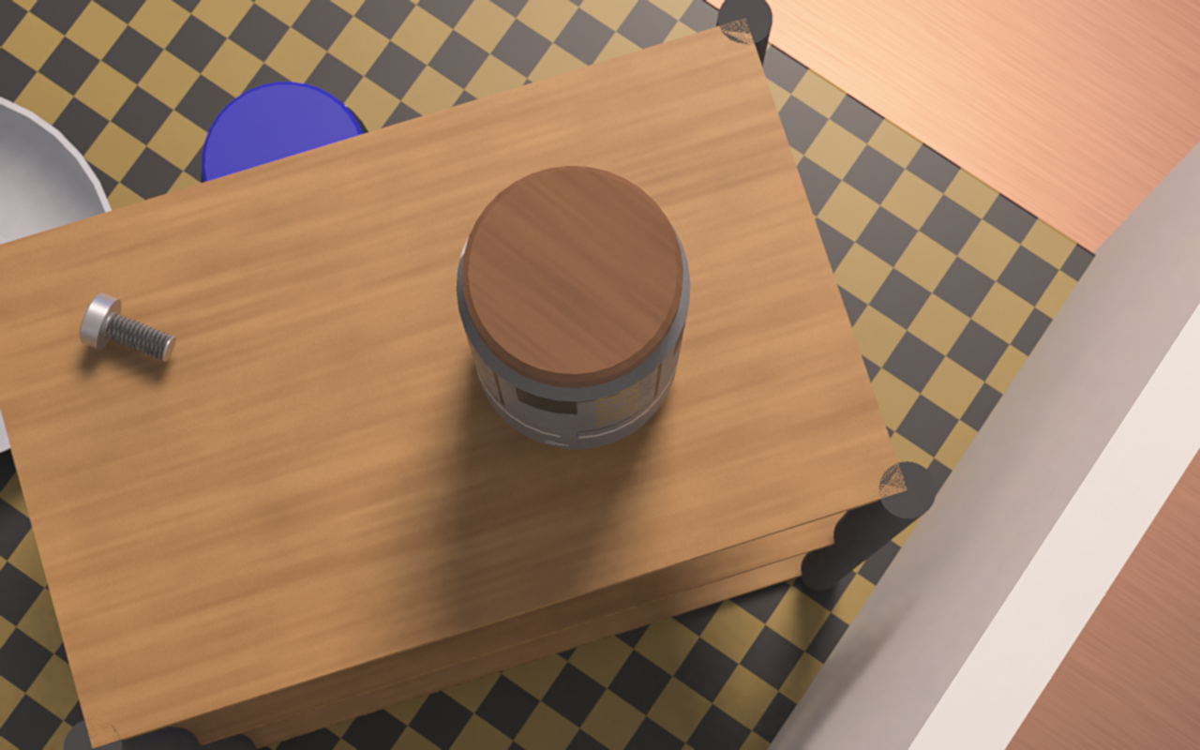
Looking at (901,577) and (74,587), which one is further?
(901,577)

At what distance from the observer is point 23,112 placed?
1073mm

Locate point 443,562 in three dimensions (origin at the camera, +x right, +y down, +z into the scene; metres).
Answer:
(-0.054, 0.065, 0.769)

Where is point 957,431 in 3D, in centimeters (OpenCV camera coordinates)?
(17.7, 2.8, 109.2)

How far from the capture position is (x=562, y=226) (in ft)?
2.161

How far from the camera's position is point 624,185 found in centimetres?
66.1

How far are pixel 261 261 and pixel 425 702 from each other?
346 mm

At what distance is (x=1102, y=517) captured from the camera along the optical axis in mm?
566

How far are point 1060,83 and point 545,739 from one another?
116.3cm

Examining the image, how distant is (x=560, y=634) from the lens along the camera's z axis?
1067mm

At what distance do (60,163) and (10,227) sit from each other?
0.048 metres

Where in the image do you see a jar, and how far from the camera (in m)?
[574,306], 0.654 m

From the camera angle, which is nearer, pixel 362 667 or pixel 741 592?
pixel 362 667

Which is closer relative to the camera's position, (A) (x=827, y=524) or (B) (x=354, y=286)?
(B) (x=354, y=286)

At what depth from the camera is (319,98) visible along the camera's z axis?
3.287 ft

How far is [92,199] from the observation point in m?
1.076

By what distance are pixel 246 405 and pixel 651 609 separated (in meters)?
0.343

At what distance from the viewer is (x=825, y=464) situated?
77.5cm
